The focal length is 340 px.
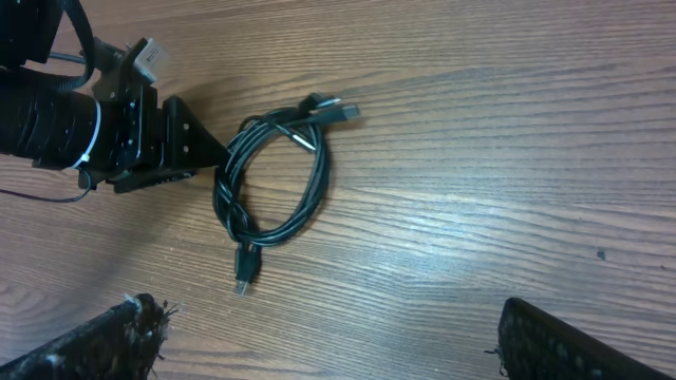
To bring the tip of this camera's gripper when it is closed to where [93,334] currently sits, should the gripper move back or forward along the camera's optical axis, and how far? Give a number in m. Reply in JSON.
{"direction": "back", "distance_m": 0.026}

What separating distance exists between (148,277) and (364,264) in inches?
9.58

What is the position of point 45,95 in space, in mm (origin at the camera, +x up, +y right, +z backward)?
(62, -193, -227)

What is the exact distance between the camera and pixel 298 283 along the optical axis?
0.320m

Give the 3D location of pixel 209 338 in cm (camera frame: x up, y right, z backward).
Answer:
(-14.8, -12.3, -33.5)

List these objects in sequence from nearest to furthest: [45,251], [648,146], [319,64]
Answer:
1. [648,146]
2. [319,64]
3. [45,251]

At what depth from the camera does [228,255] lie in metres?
0.348

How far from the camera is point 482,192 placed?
287mm

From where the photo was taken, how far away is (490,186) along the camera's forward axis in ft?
0.939

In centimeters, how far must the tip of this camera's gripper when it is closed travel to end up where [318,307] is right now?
22.7

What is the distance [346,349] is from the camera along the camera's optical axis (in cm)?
29.4

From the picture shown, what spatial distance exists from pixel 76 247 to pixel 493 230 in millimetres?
468

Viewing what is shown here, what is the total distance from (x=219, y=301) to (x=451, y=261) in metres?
0.226

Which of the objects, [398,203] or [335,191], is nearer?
[398,203]

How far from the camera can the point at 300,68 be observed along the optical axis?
0.371 metres

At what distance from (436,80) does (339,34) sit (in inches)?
4.70

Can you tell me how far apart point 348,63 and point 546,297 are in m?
0.275

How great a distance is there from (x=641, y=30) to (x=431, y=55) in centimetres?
16.5

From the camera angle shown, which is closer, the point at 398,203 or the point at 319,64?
the point at 398,203

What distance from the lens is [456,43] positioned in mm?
322

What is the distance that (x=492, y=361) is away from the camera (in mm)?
259

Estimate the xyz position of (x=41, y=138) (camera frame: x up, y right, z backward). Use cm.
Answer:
(3.3, -19.6, -22.7)

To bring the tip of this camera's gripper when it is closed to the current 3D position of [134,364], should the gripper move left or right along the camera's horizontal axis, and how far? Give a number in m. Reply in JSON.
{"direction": "left", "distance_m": 0.047}

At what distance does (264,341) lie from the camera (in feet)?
1.043

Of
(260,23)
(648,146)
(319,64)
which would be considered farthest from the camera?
(260,23)

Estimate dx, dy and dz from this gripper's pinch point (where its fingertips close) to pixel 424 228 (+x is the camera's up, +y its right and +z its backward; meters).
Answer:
(0.000, 0.077, -0.201)

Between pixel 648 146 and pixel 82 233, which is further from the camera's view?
pixel 82 233
